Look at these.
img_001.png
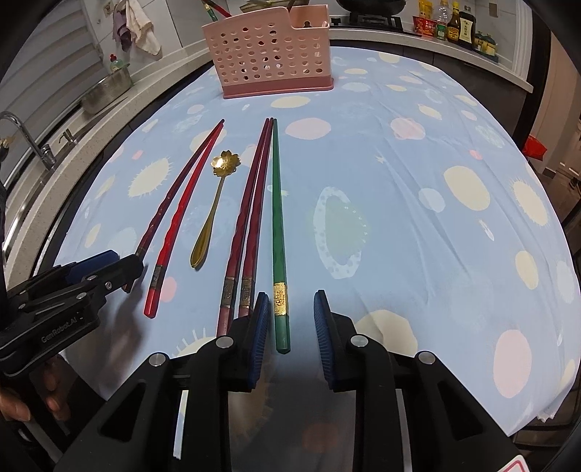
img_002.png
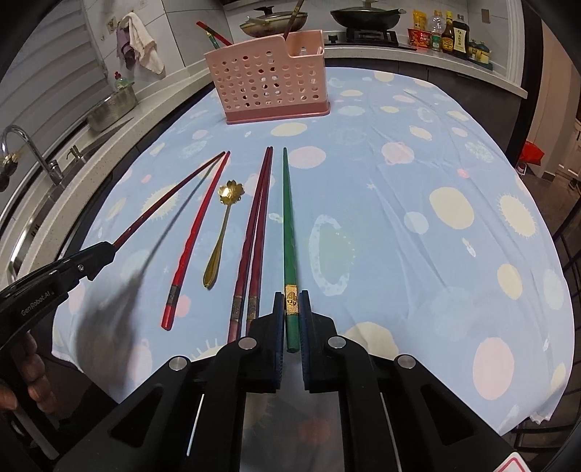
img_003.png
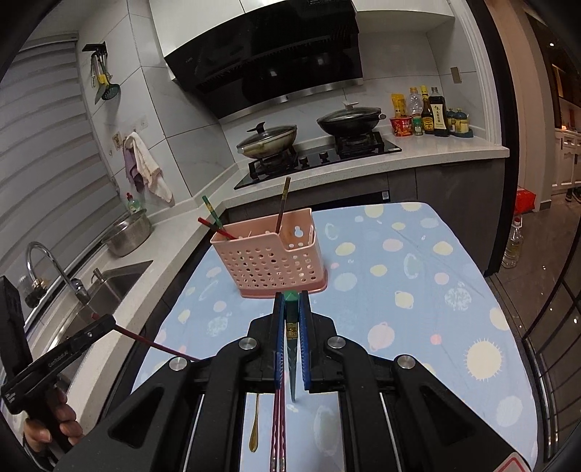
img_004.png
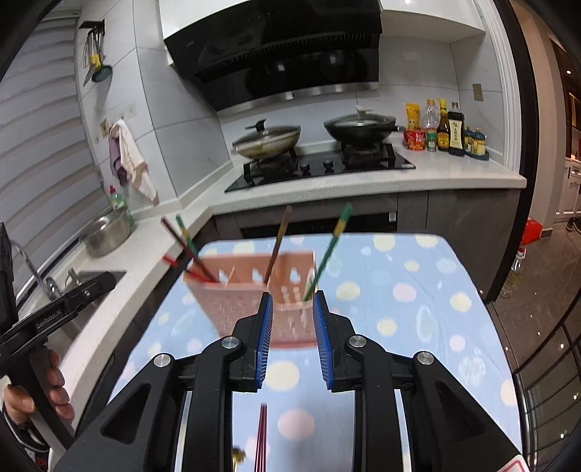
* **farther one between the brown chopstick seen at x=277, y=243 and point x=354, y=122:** point x=354, y=122
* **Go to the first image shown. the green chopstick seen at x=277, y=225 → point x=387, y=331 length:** 9.9 centimetres
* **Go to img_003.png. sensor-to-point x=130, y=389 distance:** 31.5 centimetres
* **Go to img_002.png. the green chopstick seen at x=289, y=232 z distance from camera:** 18.0 centimetres
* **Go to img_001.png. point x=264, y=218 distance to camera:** 16.0 centimetres
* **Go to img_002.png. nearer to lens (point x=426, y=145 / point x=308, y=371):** point x=308, y=371
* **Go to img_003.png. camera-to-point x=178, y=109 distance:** 84.3 centimetres
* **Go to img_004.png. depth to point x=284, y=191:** 73.5 centimetres
